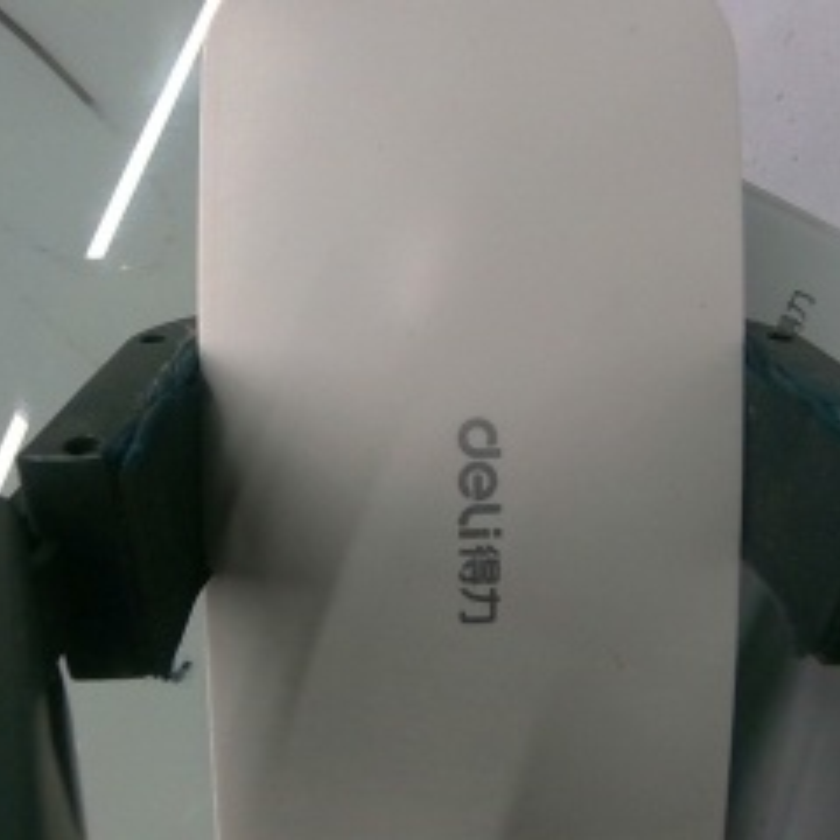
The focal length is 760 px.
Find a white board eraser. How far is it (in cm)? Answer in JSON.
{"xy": [474, 295], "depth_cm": 8.9}
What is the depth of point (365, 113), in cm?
8.9
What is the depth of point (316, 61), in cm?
8.9
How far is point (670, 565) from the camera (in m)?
0.090
